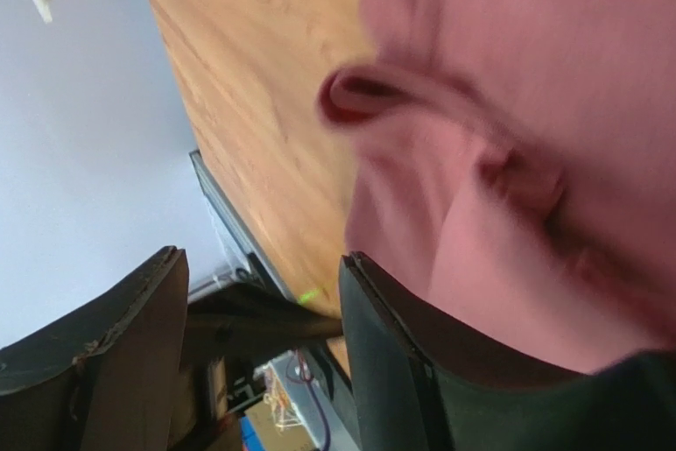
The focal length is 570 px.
Is the gripper's aim off the pink cloth near 582,116 by no more than 4 centimetres?
a) No b) Yes

a

Along the gripper's forward direction, how far do the fingertips have left to the pink cloth near 582,116?

1.9 centimetres

